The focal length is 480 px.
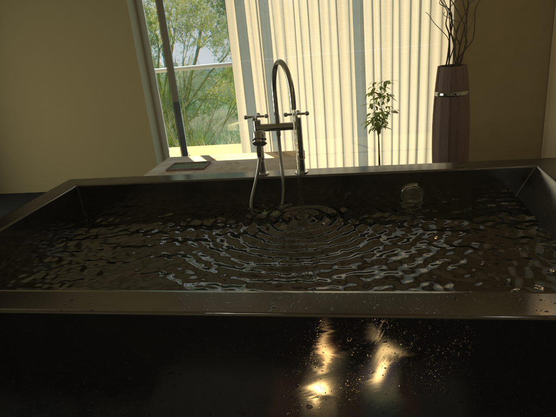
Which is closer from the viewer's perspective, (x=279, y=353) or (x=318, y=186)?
(x=279, y=353)

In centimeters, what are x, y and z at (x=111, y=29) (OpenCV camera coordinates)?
(-141, -146, 409)

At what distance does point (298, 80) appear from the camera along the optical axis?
12.9ft

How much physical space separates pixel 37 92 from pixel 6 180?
1.01 meters

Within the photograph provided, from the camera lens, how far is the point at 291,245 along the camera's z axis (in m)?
1.58

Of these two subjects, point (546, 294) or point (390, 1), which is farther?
point (390, 1)

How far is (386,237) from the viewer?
158cm

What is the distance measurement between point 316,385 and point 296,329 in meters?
0.15

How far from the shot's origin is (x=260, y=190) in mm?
1980

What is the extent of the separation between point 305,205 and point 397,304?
3.10 ft

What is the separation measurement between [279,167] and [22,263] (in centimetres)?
195

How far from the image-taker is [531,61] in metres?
3.64

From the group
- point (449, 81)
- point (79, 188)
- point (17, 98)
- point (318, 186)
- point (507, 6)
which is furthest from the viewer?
point (17, 98)

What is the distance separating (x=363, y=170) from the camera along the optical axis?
1.92 meters

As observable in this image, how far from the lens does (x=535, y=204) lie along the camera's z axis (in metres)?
1.65

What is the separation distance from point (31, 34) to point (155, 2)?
1.14m

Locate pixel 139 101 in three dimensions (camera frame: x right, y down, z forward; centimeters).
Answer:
(-123, -88, 427)

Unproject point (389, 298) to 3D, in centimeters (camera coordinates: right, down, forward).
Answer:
(24, 21, 103)

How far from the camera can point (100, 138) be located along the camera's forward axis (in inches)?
176

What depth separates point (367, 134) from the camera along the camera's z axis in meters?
4.00

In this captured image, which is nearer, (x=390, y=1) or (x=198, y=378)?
(x=198, y=378)

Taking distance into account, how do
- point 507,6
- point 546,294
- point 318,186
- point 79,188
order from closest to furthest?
point 546,294, point 318,186, point 79,188, point 507,6

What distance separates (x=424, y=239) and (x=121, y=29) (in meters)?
3.48
